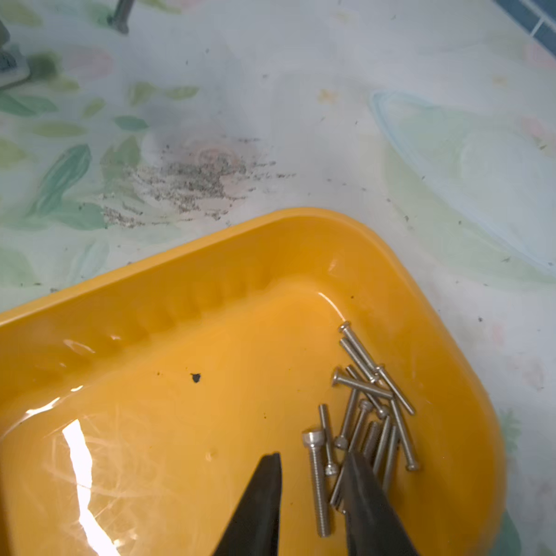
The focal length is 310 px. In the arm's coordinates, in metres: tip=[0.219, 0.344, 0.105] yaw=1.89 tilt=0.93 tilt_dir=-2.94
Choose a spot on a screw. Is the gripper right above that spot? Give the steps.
Screw: at (313, 437)
Going straight down, the gripper lands at: (279, 460)
Gap right in the image ≈ 0.018 m
Gap up in the image ≈ 0.011 m
Image right, in the arm's axes = (cos(yaw), sin(yaw)) = (cos(1.89), sin(1.89)) = (-0.314, 0.949)
Image up, in the arm's axes = (-sin(yaw), cos(yaw)) = (-0.949, -0.314)
Move = gap right * image right + gap up * image up = 0.018 * (-0.314, 0.949) + 0.011 * (-0.949, -0.314) = (-0.016, 0.014) m
New position = tip + move = (0.219, 0.344) + (-0.016, 0.014) = (0.203, 0.358) m
Length of the move = sqrt((-0.016)^2 + 0.014^2) = 0.021 m
Lined up (within 0.02 m)? 0.021 >= 0.02, so no
